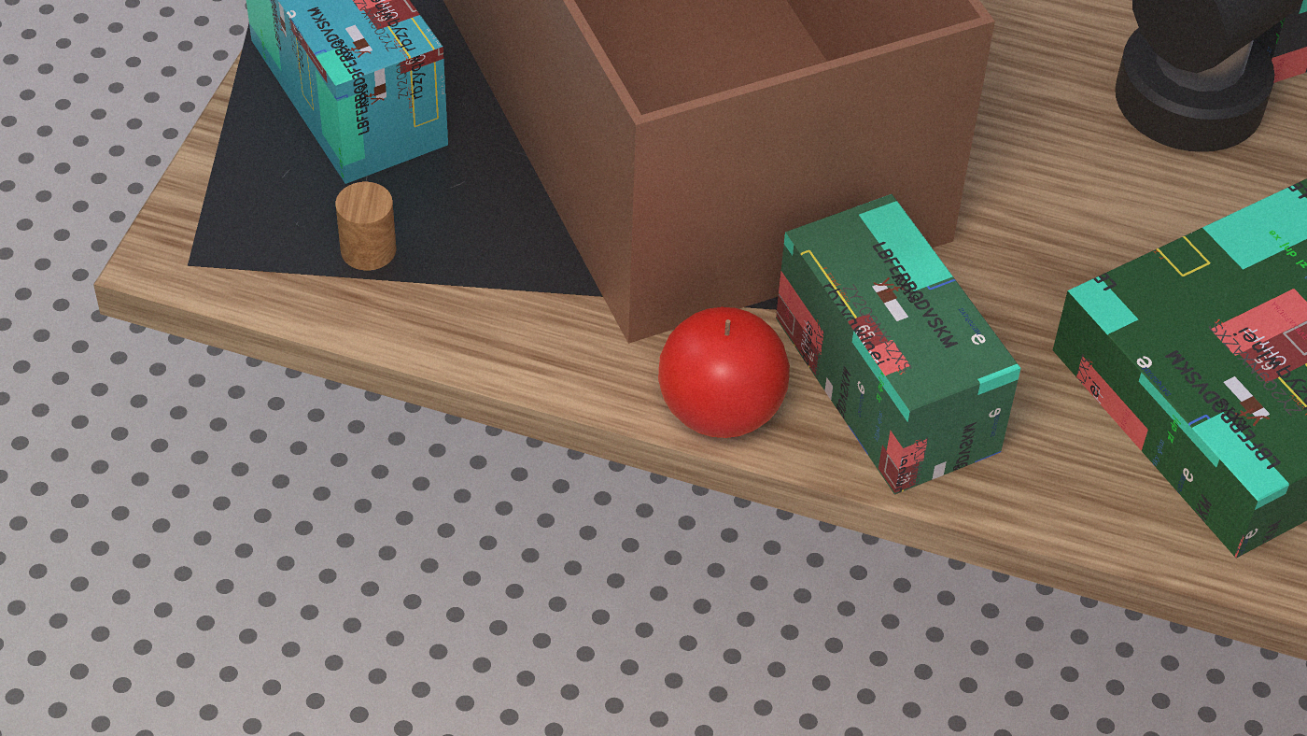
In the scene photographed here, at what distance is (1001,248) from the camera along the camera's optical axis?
4.543ft

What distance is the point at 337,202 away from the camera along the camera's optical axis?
1.339m

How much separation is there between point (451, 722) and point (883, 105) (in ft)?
3.306

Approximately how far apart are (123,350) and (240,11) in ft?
1.574

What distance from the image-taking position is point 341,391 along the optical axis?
234.5 cm

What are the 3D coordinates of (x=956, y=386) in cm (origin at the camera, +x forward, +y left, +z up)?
(122.8, -15.2, -0.9)

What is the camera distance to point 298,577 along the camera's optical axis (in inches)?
87.07

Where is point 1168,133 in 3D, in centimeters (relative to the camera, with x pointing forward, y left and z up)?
(142.6, -30.0, 13.7)

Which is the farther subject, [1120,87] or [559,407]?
[1120,87]

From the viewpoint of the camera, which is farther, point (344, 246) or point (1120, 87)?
point (1120, 87)

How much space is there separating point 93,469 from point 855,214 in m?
1.178

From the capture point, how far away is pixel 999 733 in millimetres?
2132

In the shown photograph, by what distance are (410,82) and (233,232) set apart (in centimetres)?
13.0

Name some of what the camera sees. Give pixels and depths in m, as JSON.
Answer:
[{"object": "box", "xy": [357, 77], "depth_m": 1.342}]

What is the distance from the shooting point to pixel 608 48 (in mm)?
1471

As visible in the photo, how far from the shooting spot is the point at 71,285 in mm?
2417

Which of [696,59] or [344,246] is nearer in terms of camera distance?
[344,246]

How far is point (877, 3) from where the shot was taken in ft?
4.508
